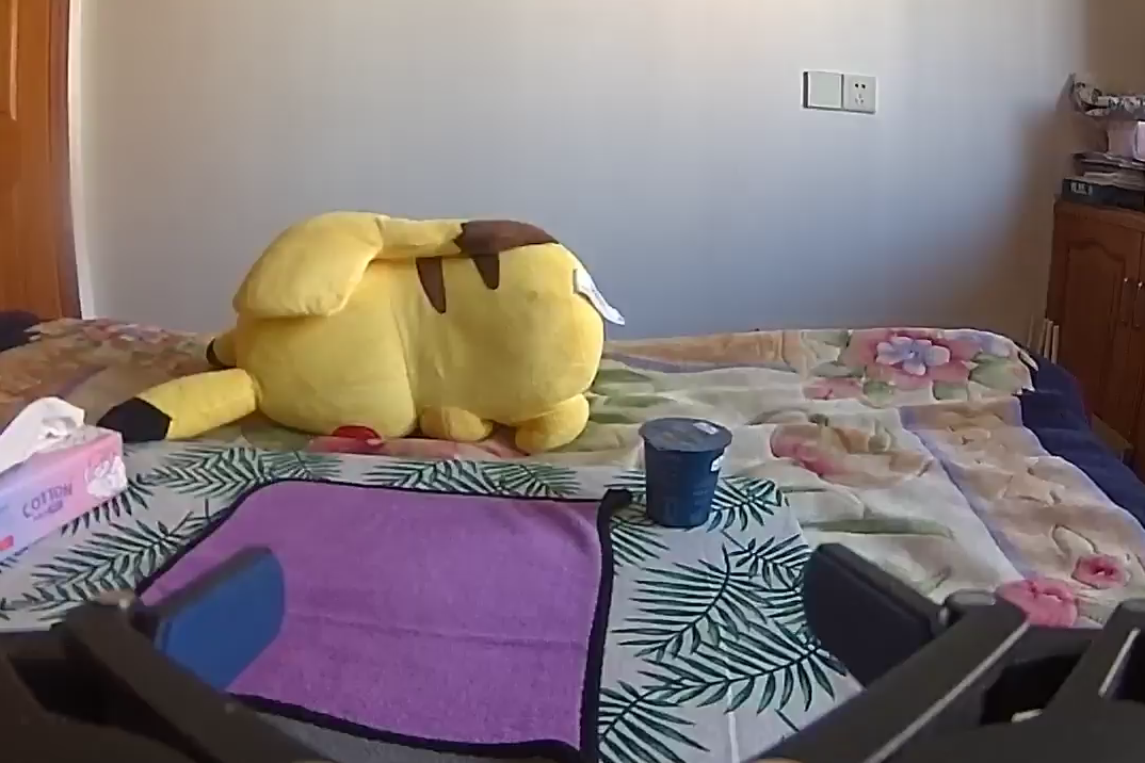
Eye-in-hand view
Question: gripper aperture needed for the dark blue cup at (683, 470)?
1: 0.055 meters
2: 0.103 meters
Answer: 1

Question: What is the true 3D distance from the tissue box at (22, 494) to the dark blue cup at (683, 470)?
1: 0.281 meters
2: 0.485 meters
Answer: 2

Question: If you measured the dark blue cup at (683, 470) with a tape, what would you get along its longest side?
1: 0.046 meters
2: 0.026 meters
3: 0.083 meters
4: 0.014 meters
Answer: 3

